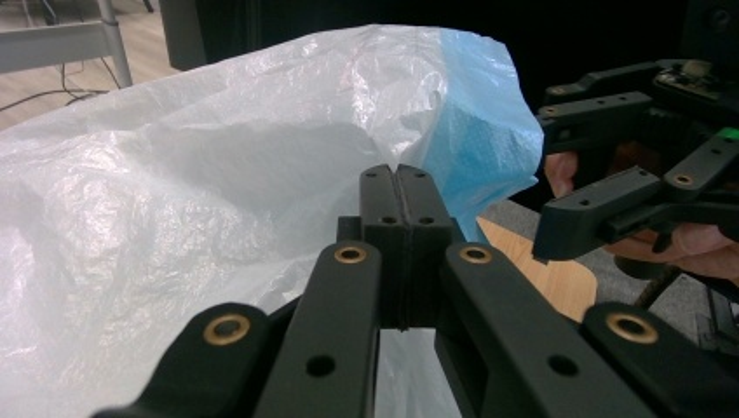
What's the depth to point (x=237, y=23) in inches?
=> 63.1
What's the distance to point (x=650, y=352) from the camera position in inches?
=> 2.1
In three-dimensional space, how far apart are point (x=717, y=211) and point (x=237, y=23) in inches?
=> 71.0
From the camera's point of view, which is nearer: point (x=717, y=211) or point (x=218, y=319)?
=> point (x=218, y=319)
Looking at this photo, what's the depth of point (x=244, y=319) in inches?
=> 2.4
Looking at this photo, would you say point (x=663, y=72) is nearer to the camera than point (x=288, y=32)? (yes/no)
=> yes
